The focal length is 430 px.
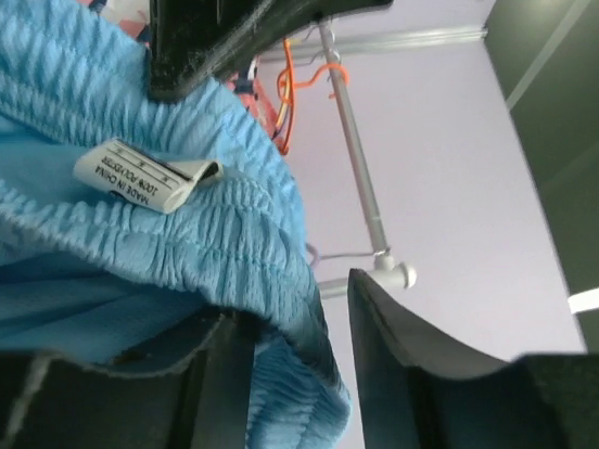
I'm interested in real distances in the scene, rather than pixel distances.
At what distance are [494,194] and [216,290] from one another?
83.5 centimetres

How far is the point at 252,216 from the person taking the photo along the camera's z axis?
4.91 inches

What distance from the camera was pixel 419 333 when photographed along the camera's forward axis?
0.087 metres

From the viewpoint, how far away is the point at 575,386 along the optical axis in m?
0.032

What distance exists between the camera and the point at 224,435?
8.5 cm

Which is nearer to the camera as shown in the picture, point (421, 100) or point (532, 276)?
point (532, 276)

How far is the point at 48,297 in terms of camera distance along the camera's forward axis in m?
0.141

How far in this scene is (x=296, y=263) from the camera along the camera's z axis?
0.124 m

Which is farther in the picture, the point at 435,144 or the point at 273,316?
the point at 435,144

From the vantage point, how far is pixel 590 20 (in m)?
1.333

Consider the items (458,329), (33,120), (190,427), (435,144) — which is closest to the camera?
(190,427)

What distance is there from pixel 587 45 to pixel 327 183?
45.01 inches

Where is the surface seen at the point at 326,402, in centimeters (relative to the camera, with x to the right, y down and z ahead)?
(0.9, 6.3, 15.0)

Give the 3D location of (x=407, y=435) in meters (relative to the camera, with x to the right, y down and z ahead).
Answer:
(0.016, 0.031, 0.062)

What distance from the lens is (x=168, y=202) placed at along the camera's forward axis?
117 mm

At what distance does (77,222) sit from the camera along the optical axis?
11.6 centimetres

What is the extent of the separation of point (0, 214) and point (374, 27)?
37.00 inches

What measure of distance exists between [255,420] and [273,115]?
659 millimetres

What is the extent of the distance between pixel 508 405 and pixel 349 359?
75.1 centimetres

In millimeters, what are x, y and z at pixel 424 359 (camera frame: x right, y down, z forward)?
(21, 23, 70)

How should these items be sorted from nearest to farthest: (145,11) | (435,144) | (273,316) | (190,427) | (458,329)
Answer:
(190,427), (273,316), (145,11), (458,329), (435,144)

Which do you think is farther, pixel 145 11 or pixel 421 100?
pixel 421 100

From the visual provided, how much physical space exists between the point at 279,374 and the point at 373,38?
921mm
